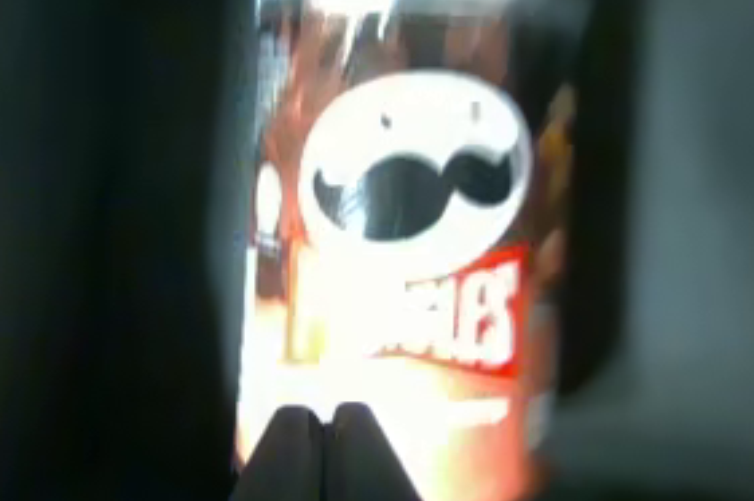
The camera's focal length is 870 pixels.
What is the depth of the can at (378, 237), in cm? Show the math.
Actual size ≈ 6.2 cm
Edges: (250, 227), (563, 252)
Apparent size = √((563 - 250)² + (252 - 227)²) = 314 px
Depth = focal length · actual size / apparent size = 870 · 6.2 / 314 = 17.2 cm
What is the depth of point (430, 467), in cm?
15.8
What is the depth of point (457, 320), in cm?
16.0
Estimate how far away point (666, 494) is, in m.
0.209
